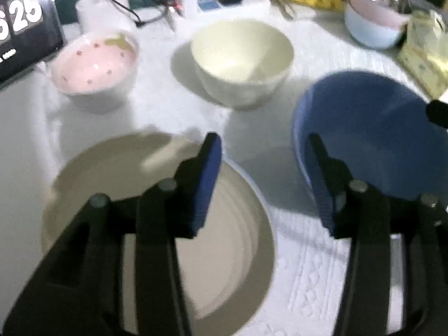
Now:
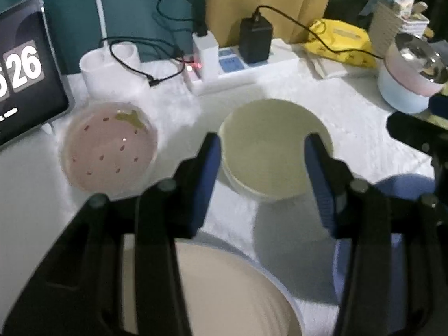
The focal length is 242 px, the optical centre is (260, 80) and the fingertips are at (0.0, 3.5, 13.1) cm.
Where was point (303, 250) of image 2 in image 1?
[273, 153]
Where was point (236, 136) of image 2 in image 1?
[211, 48]
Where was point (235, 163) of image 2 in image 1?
[210, 70]
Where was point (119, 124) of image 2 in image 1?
[107, 49]
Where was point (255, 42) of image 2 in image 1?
out of view
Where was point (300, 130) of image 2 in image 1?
[271, 46]
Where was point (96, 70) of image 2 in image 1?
[90, 9]
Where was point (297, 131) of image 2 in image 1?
[266, 48]
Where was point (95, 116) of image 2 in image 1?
[87, 43]
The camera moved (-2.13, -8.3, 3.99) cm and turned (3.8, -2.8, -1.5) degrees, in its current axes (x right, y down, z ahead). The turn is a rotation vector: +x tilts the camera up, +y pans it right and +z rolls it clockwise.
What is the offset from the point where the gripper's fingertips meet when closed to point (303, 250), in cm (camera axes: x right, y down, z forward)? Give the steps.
Same point in image 1: (273, 153)
Lens distortion: too large to triangulate
Depth ≈ 20.7 cm
Right of the camera ≈ 4.5 cm
Down from the camera ≈ 18.0 cm
From the fingertips = (right, down, depth) - fingertips = (4.5, 18.0, 20.7) - (0.0, 3.5, 13.1) = (4.5, 14.5, 7.6) cm
Between the fingers? no
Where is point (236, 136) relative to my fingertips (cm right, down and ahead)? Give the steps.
Same point in image 1: (211, 48)
Lens distortion: small
Without the rotation = (211, 48) rotated by (-3.8, 2.8, 1.5) degrees = (224, 63)
Disparity in y = 63 - 136 = -73 px
Pixels from centre = 63 - 80 = -17 px
Depth = (focal length · move down - pixels from centre · move ahead) / disparity = (242 · (-8.3) - (-17) · 3.99) / (-73) = (-2008.6 - (-67.83)) / (-73) = -1940.77 / (-73) = 26.6 cm
Right of the camera ≈ -2.7 cm
Down from the camera ≈ 6.3 cm
From the fingertips = (right, down, depth) - fingertips = (-2.7, 6.3, 26.6) - (0.0, 3.5, 13.1) = (-2.7, 2.8, 13.5) cm
Between the fingers? no
